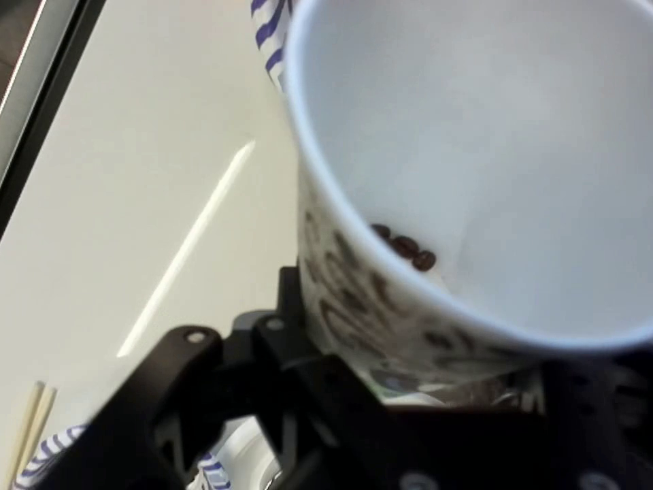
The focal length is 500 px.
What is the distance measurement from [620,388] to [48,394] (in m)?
0.36

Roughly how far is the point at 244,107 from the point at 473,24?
0.19m

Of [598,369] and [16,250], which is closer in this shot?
[598,369]

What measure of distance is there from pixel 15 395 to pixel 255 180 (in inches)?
9.32

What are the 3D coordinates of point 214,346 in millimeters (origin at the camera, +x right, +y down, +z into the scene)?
(-26, 23, 112)

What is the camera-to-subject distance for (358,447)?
0.247ft

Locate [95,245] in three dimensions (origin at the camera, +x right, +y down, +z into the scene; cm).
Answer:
(-14.6, 0.0, 30.6)

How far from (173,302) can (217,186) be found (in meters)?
0.09

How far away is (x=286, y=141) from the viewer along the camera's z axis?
11.72 inches

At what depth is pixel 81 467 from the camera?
77mm

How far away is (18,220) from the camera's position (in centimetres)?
29.2

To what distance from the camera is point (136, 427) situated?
0.09m

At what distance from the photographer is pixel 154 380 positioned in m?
0.10

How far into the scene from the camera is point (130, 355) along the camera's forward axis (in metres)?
0.34

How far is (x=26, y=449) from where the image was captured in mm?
364

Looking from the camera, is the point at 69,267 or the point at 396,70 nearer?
the point at 396,70

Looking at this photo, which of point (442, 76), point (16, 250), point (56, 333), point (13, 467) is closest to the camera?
point (442, 76)

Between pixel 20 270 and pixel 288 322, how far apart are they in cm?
25.9

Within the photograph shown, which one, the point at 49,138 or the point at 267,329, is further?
the point at 49,138

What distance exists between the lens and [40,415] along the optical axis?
354 millimetres

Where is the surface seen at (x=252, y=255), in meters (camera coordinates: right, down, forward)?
(-0.049, 0.007, 0.325)

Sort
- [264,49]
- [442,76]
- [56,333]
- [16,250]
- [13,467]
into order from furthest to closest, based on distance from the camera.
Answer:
[13,467]
[56,333]
[16,250]
[264,49]
[442,76]
